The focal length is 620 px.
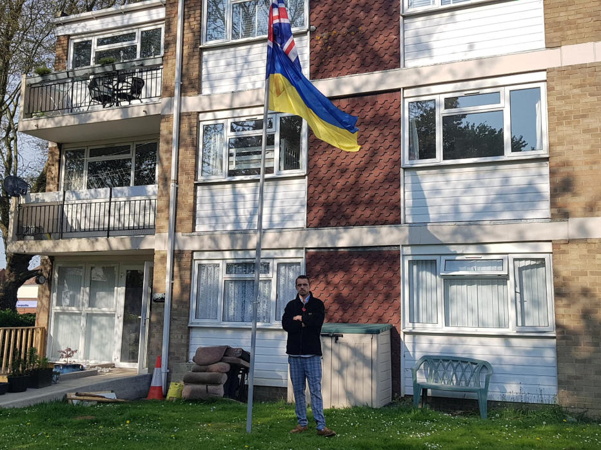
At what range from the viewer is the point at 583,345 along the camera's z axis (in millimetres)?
9257

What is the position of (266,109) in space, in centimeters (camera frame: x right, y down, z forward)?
(-46, -156, 835)

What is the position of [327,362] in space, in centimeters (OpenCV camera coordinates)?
(43, 218, 981)

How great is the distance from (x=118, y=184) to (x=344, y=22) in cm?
700

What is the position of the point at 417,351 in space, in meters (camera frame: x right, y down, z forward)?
(1.97, 2.14, 10.39)

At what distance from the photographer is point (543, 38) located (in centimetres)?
1025

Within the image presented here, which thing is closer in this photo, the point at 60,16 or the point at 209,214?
the point at 209,214

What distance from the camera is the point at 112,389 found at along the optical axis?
11.6m

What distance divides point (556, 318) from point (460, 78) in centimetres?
431

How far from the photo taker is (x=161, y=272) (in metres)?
12.7

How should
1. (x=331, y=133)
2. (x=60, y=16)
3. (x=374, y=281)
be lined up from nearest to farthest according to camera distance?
(x=331, y=133) < (x=374, y=281) < (x=60, y=16)

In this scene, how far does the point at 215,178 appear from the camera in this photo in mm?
12456

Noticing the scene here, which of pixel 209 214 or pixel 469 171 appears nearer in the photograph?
pixel 469 171

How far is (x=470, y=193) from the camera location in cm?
1035

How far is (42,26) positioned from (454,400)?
58.6ft

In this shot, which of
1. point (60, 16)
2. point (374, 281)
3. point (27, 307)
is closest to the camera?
point (374, 281)

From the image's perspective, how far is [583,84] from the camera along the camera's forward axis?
32.2 feet

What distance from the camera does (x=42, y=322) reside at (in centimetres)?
1562

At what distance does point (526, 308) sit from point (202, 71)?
26.1 ft

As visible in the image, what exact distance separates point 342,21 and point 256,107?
2336 millimetres

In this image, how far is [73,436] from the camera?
797cm

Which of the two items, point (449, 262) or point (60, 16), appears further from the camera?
point (60, 16)

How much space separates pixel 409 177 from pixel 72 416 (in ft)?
21.9
